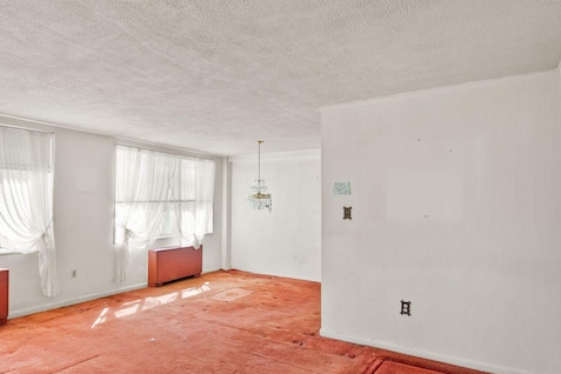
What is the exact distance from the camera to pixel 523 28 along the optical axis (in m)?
2.35

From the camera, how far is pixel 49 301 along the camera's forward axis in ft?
15.5

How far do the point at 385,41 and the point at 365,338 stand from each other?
2846 mm

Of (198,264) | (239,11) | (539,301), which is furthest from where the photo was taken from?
(198,264)

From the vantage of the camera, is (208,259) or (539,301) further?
(208,259)

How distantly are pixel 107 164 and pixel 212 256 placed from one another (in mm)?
3137

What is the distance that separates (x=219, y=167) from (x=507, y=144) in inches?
229

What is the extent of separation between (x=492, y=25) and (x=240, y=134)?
3740 millimetres

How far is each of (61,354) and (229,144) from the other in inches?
159

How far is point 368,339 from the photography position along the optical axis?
3747mm

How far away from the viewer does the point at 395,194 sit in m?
3.69

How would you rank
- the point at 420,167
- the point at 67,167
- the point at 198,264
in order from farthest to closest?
the point at 198,264
the point at 67,167
the point at 420,167

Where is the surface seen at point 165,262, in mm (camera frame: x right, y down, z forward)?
(-2066, 1360, 6320)

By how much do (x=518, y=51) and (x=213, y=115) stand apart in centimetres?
299

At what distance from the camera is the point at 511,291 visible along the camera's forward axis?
124 inches

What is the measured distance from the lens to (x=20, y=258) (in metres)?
4.44

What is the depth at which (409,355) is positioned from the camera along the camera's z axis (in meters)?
3.51

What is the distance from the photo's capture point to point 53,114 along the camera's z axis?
4.24m

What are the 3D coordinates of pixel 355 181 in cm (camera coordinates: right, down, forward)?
(79, -5, 390)

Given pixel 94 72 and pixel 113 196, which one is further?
pixel 113 196

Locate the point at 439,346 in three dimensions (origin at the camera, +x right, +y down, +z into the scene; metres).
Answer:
(1.48, 1.49, 3.42)

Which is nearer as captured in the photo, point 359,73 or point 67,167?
point 359,73

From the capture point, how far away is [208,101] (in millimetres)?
3787
